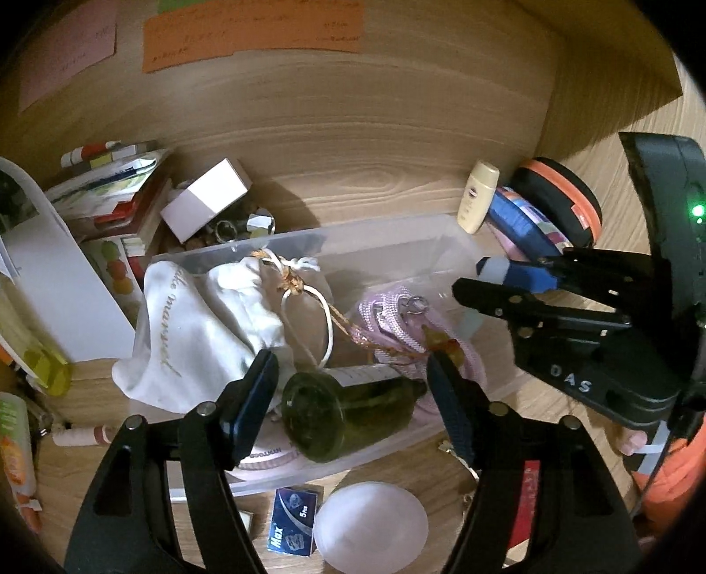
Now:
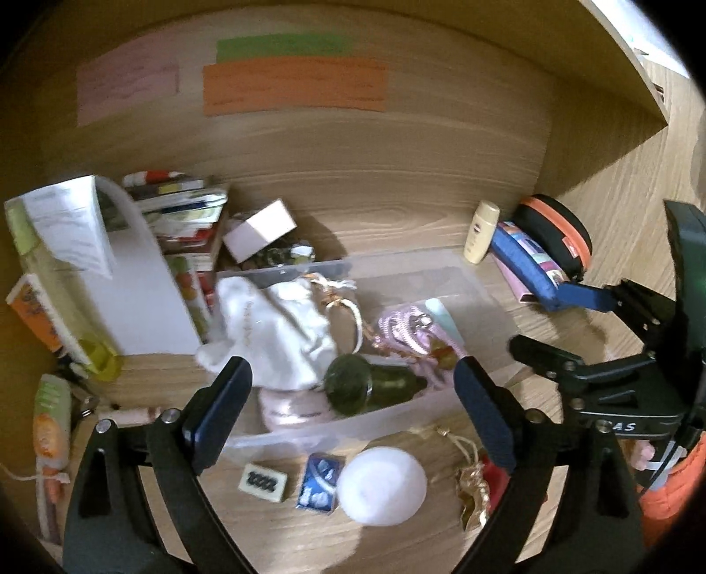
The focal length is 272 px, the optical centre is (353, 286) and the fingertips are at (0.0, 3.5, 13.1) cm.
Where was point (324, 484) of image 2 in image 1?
[298, 523]
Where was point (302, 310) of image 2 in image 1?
[245, 305]
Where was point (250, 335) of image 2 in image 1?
[168, 346]
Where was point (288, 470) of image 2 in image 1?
[253, 505]
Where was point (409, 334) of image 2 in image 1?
[398, 323]
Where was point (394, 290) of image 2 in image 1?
[378, 267]
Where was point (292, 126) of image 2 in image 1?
[247, 74]
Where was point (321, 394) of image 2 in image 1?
[278, 424]
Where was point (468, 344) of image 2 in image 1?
[476, 336]
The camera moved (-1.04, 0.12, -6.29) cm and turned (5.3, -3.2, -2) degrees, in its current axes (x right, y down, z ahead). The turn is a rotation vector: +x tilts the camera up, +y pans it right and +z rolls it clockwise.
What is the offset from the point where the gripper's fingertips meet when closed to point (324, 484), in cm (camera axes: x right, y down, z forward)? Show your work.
Same point in image 1: (298, 523)
Lens distortion: too large to triangulate
Depth ≈ 16.7 cm
Right of the camera ≈ -2.2 cm
Down from the camera ≈ 15.2 cm
From the fingertips = (right, down, depth) − fingertips = (-2.2, 15.2, 16.7) − (0.0, 3.5, 13.1) = (-2.2, 11.7, 3.6) cm
Would the fingertips close on that exact spot? no
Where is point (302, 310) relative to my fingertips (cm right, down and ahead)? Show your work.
Same point in image 1: (245, 305)
Lens distortion: too large to triangulate
Depth ≈ 18.8 cm
Right of the camera = (x − centre x) × depth ÷ focal length = (302 − 353) × 18.8 ÷ 272 = -3.5 cm
Down from the camera = (y − centre y) × depth ÷ focal length = (310 − 286) × 18.8 ÷ 272 = 1.7 cm
From the fingertips = (right, down, depth) − fingertips = (-3.5, 1.7, 18.8) − (0.0, 3.5, 13.1) = (-3.5, -1.8, 5.7) cm
Would the fingertips close on that exact spot? no
